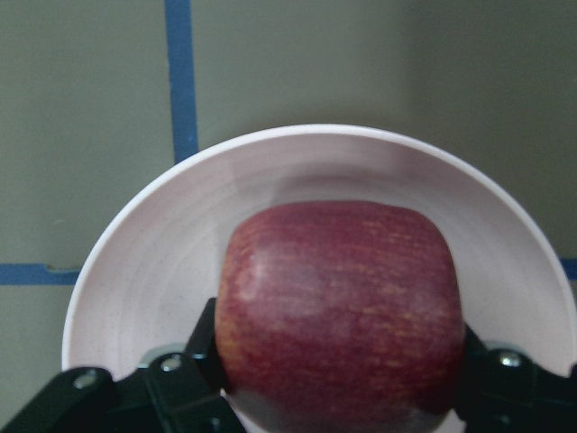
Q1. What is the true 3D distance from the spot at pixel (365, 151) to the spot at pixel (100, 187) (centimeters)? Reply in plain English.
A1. As the crow flies, the spot at pixel (365, 151) to the spot at pixel (100, 187) is 11.0 centimeters.

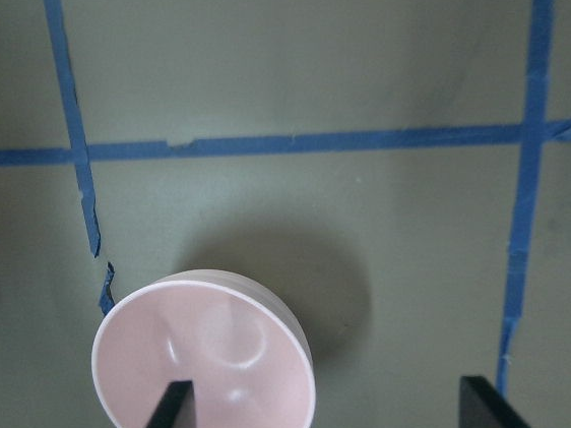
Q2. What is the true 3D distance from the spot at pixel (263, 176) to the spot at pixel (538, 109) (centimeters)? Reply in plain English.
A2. As the crow flies, the spot at pixel (263, 176) to the spot at pixel (538, 109) is 14.1 centimeters.

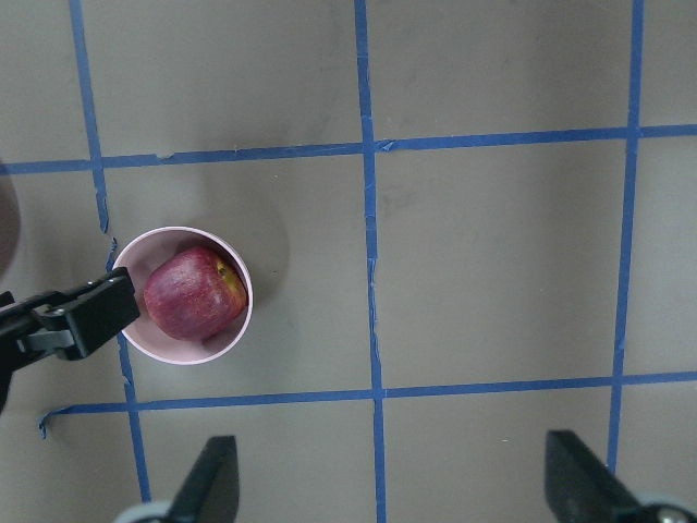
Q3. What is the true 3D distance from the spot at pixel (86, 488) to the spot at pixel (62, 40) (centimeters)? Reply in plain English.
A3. As the crow flies, the spot at pixel (86, 488) to the spot at pixel (62, 40) is 43.1 centimeters.

